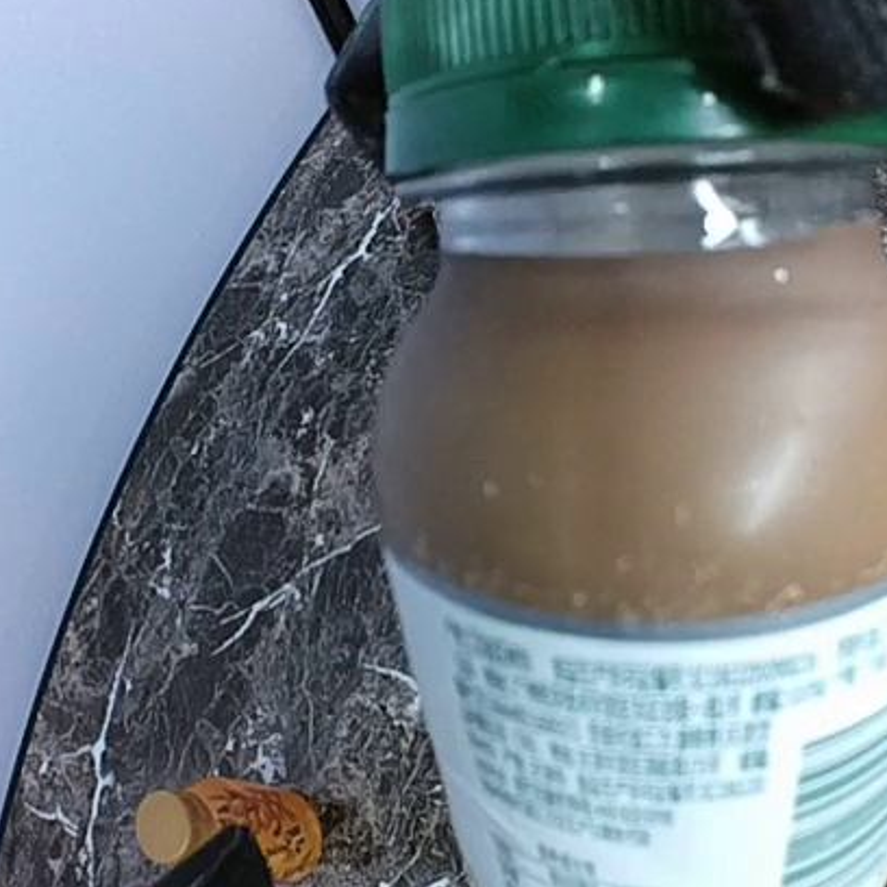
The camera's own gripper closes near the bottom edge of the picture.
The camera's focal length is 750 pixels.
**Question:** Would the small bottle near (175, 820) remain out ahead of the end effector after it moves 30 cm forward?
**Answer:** no

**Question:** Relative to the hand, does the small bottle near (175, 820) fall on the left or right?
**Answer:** left

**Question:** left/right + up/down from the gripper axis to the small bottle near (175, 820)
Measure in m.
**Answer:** 0.191 m left and 0.194 m down

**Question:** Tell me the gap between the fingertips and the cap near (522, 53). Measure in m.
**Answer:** ~0.095 m

